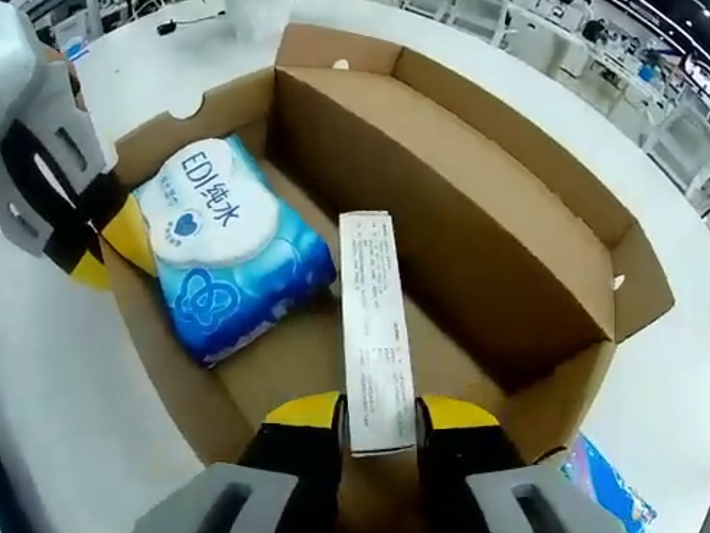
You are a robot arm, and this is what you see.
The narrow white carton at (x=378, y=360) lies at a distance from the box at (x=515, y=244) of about 3.2 inches.
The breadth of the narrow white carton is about 1.1 inches.
